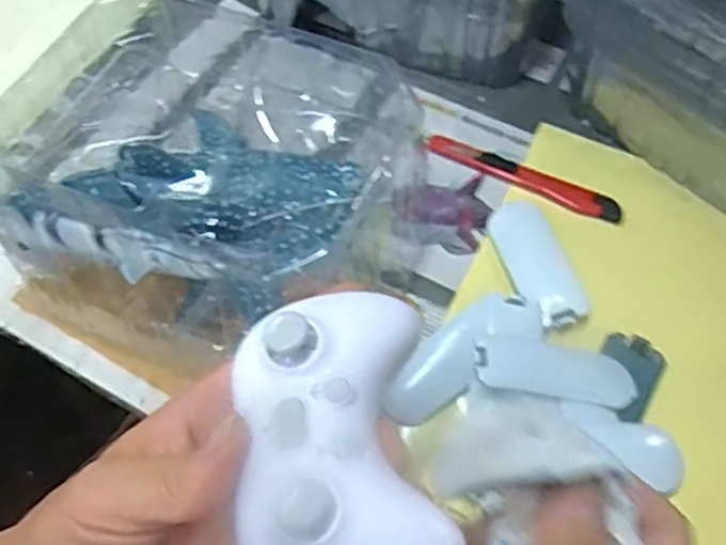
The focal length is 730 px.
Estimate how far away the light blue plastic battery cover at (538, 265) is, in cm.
41.1
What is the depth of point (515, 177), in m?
0.44
